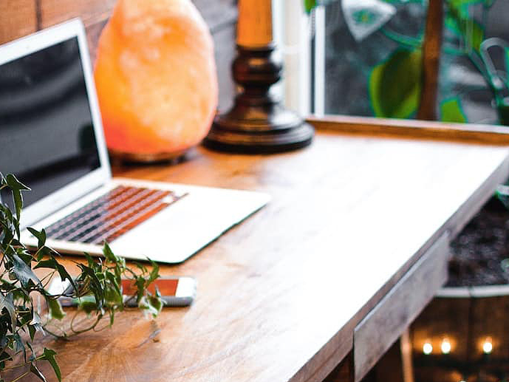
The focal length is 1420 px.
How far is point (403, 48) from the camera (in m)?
2.175
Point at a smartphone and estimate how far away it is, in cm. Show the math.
Pixel: (162, 284)
Opposite edges: (48, 291), (196, 291)
Size in the image = 196 − 48 = 148 px
Actual size ≈ 14.6 cm
Depth = focal length × actual size ÷ size in the image = 1420 × 14.6 ÷ 148 = 140.1 cm
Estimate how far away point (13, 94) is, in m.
1.517
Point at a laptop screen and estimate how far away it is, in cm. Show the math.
Pixel: (40, 120)
Opposite edges: (35, 52), (44, 196)
Size in the image = √((44 − 35)² + (196 − 52)²) = 144 px
Actual size ≈ 15.9 cm
Depth = focal length × actual size ÷ size in the image = 1420 × 15.9 ÷ 144 = 156.8 cm
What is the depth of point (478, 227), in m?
2.155
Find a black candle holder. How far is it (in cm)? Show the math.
Pixel: (258, 110)
Opposite edges: (256, 48), (259, 153)
Size in the image = √((259 − 256)² + (153 − 48)²) = 105 px
Actual size ≈ 13.6 cm
Depth = focal length × actual size ÷ size in the image = 1420 × 13.6 ÷ 105 = 183.9 cm
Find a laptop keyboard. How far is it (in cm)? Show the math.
Pixel: (111, 215)
Opposite edges: (48, 236), (185, 194)
Size in the image = √((185 − 48)² + (236 − 194)²) = 143 px
Actual size ≈ 16.0 cm
Depth = focal length × actual size ÷ size in the image = 1420 × 16.0 ÷ 143 = 158.9 cm
